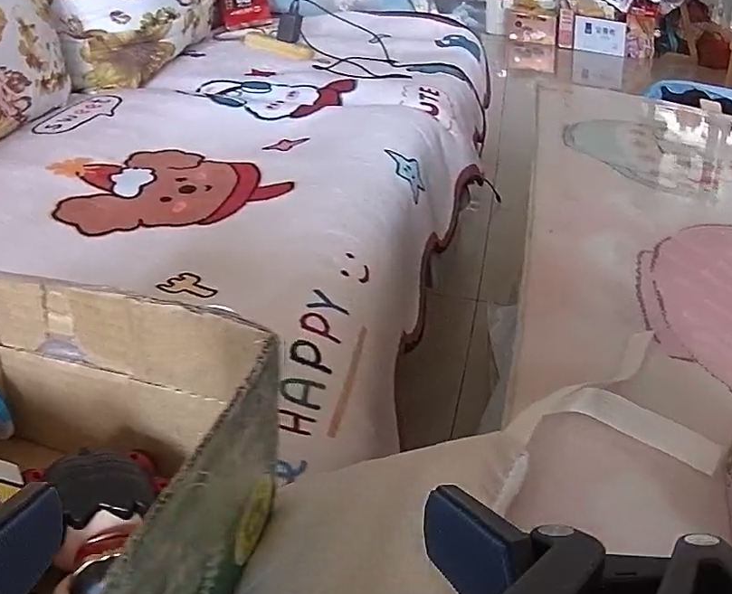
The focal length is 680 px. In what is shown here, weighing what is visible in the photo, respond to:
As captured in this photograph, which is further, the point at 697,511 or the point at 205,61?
the point at 205,61

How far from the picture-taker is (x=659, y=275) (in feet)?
1.381

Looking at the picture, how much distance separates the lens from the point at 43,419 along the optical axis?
27.4cm

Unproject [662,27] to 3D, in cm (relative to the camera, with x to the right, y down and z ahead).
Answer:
(171.3, -152.2, 338.7)

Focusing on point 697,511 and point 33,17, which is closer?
point 697,511

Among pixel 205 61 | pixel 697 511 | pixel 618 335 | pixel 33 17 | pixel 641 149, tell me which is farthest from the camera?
pixel 205 61

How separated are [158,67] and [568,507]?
1068 millimetres

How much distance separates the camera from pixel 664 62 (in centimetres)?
335.6

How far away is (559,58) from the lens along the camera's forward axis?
10.887 feet

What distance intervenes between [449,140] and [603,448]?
683 mm

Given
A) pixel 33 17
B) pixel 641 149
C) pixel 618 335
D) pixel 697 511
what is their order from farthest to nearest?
pixel 33 17
pixel 641 149
pixel 618 335
pixel 697 511

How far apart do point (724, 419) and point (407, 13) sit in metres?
1.430

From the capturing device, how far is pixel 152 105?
0.943 m

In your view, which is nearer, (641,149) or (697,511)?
(697,511)

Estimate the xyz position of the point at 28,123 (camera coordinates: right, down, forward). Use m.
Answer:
(-0.435, -0.240, 0.807)

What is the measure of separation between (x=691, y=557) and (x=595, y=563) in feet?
0.050

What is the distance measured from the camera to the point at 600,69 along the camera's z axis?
10.448 ft

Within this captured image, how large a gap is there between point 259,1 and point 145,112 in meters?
0.704

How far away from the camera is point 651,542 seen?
9.22 inches

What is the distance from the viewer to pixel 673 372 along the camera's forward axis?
331 millimetres

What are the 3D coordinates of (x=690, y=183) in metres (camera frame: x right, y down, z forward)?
(0.304, -0.109, 0.578)

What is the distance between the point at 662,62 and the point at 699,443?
3651 millimetres

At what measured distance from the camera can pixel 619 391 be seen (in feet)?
1.034
